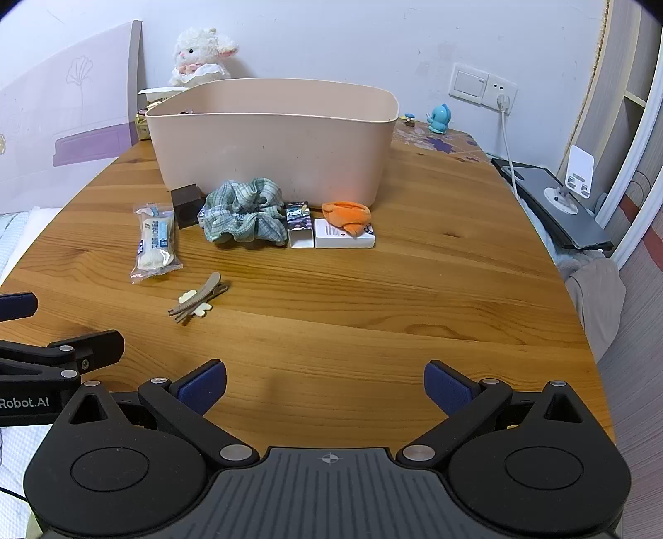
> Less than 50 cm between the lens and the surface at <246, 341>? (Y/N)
Y
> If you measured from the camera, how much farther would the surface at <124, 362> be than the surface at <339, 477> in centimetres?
15.3 cm
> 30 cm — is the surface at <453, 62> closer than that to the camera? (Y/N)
N
